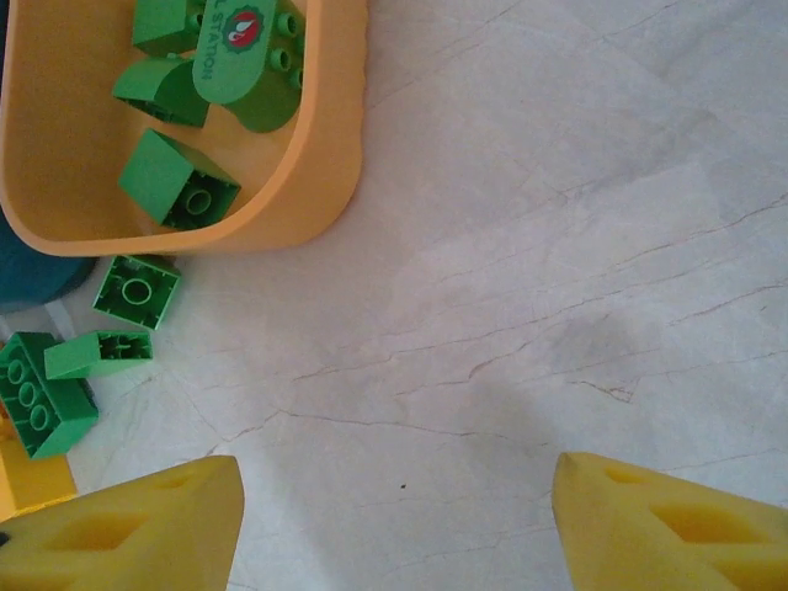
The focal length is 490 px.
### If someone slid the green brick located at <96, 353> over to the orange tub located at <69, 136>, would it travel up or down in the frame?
up

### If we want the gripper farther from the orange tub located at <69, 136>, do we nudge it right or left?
right

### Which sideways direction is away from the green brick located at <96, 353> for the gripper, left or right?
right

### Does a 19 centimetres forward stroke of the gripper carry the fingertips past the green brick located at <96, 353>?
Yes.

